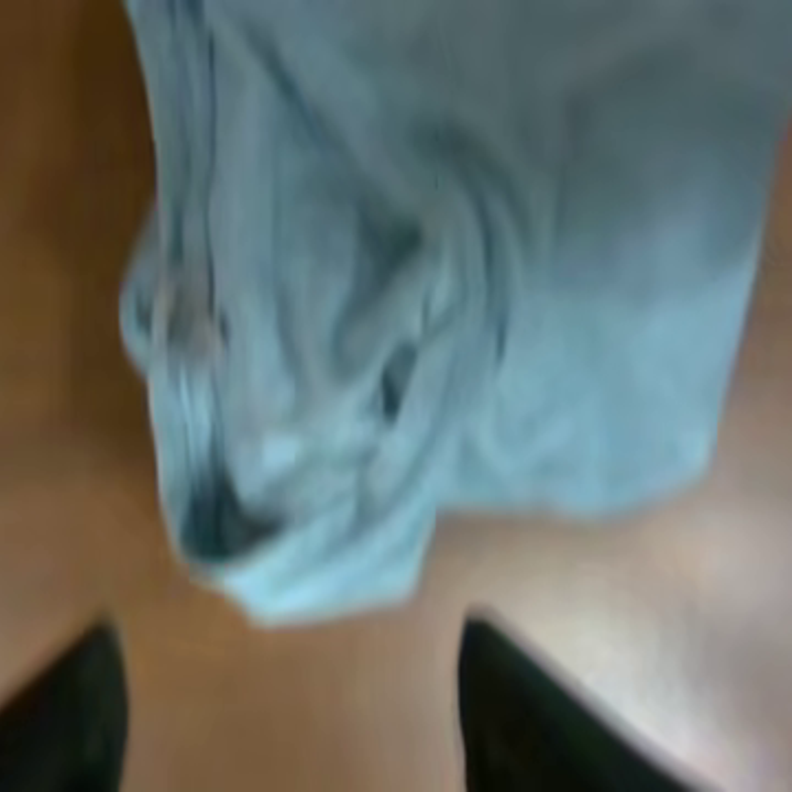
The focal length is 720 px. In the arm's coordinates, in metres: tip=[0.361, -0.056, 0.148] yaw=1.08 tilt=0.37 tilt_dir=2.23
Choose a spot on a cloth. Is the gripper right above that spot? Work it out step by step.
Cloth: pixel (434, 304)
Going straight down, the gripper lands at: (232, 470)
Error right in the image ≈ 0.052 m
Error up in the image ≈ 0.047 m
Image right, in the arm's axes = (cos(yaw), sin(yaw)) = (cos(1.08), sin(1.08)) = (0.471, 0.882)
Image up, in the arm's axes = (-sin(yaw), cos(yaw)) = (-0.882, 0.471)
Move = error right × image right + error up × image up = 0.052 × (0.471, 0.882) + 0.047 × (-0.882, 0.471) = (-0.017, 0.068) m
Target = tip + move = (0.361, -0.056) + (-0.017, 0.068) = (0.344, 0.012) m
Length of the move = √((-0.017)² + 0.068²) = 0.070 m
Lined up (within 0.02 m)? 0.070 ≥ 0.02, so no
